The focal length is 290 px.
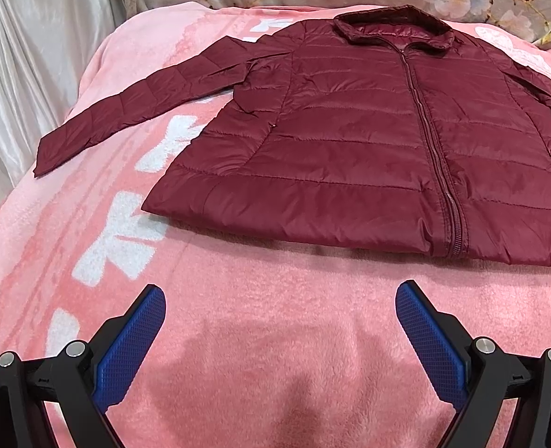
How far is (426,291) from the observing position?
0.18 metres

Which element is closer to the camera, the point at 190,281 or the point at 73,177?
the point at 190,281

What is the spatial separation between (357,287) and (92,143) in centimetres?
43.4

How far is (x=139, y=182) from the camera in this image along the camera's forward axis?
304 mm

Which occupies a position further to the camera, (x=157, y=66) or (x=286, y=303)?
(x=157, y=66)

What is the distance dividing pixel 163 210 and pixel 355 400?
0.699 ft

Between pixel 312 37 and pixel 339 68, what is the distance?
5.89 inches

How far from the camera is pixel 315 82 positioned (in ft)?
1.19

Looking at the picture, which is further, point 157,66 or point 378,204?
point 157,66

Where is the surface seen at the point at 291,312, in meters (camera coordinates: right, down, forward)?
(0.011, 0.062, 0.195)

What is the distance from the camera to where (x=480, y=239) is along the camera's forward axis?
0.537 ft

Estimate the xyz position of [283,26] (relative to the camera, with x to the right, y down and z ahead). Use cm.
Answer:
(1.5, -45.0, 54.7)

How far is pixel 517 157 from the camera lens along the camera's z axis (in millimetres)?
217

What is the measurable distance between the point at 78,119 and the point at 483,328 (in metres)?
0.66

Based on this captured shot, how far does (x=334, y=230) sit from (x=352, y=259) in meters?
0.03

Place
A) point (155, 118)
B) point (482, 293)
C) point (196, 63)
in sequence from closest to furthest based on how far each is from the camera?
point (482, 293) < point (155, 118) < point (196, 63)

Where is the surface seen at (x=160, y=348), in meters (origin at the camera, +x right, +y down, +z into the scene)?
(-0.086, 0.093, 0.188)

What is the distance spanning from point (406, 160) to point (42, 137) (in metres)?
0.64

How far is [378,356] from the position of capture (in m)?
0.17

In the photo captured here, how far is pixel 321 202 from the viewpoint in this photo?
21.3 centimetres

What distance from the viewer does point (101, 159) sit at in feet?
1.16

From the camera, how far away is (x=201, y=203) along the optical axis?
0.23 metres

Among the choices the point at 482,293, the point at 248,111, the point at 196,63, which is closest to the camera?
the point at 482,293
